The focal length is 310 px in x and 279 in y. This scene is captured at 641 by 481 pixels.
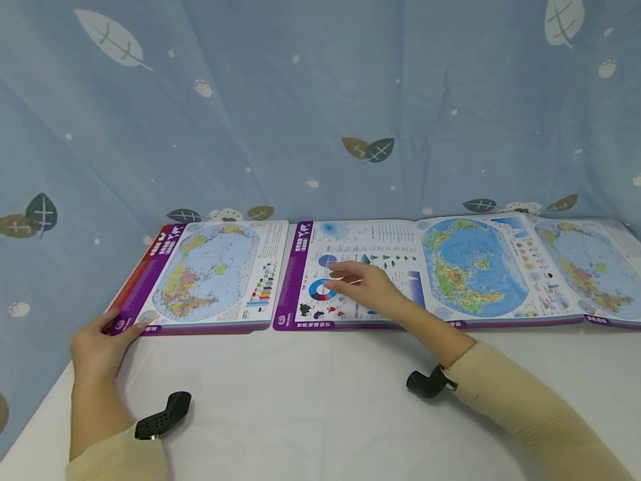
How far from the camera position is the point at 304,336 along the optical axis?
0.484 meters

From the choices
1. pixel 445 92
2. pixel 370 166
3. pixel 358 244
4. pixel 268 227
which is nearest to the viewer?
pixel 445 92

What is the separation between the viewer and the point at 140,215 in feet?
2.140

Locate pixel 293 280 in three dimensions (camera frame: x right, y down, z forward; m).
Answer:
(-0.048, 0.080, 0.570)

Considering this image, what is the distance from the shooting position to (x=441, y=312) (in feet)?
1.578

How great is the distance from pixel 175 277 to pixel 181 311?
8.8 cm

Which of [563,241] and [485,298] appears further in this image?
[563,241]

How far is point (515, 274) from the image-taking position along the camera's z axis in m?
0.503

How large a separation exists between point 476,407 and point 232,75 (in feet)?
1.903

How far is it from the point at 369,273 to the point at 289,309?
17.2cm

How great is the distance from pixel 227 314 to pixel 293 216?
0.264 m

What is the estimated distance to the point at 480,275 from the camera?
0.515 metres

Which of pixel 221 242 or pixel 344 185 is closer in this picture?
pixel 344 185

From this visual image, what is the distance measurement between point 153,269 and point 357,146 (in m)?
0.458

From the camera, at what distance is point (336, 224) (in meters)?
0.670

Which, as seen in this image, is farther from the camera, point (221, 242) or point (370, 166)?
point (221, 242)

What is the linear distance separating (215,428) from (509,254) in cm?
55.0

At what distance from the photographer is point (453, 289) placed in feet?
1.655

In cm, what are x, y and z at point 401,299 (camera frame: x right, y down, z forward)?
(10.8, 8.7, 40.2)

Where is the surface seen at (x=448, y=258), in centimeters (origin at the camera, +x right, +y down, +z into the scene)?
(23.9, 3.7, 55.4)

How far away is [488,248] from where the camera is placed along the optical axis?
556mm

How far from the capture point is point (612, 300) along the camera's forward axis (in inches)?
17.95

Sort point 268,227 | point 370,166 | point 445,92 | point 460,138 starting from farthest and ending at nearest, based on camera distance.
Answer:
point 268,227 > point 370,166 > point 460,138 > point 445,92
